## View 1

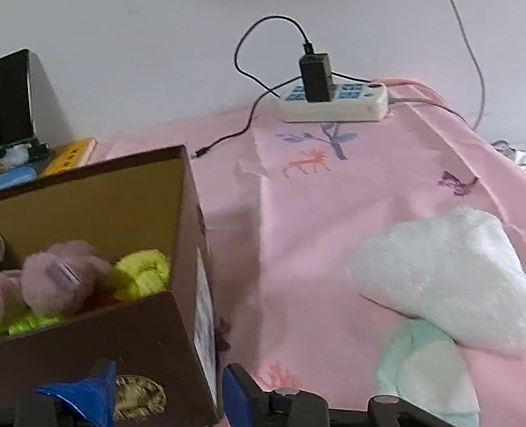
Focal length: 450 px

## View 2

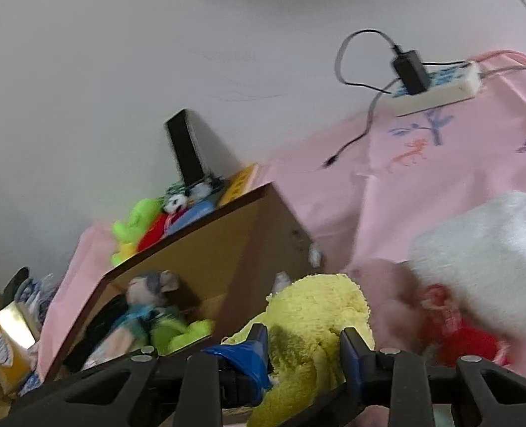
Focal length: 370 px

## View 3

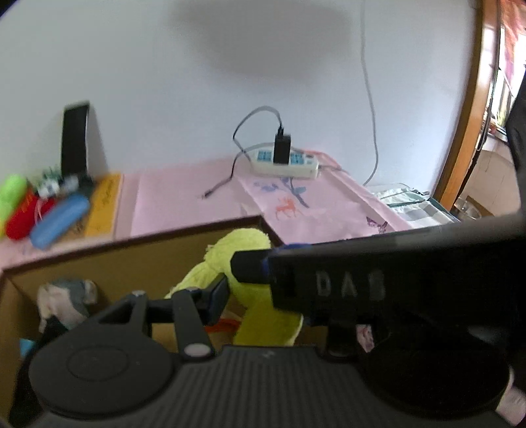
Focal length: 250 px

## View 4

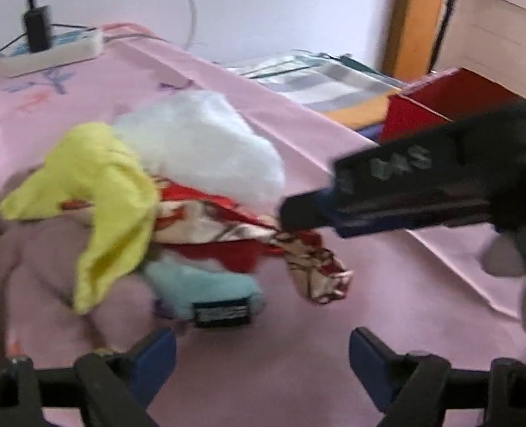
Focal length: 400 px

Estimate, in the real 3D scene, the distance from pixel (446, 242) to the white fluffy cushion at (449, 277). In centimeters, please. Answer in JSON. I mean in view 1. {"value_cm": 2.6}
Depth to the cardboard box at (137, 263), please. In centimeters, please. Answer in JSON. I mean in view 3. {"value_cm": 22.5}
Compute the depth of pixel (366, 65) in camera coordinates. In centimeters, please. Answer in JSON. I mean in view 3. {"value_cm": 61.2}
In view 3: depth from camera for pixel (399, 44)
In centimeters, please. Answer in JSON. {"value_cm": 59.8}
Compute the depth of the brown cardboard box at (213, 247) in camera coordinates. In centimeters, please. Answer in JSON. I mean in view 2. {"value_cm": 44.3}
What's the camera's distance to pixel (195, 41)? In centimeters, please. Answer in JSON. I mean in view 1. {"value_cm": 69.6}
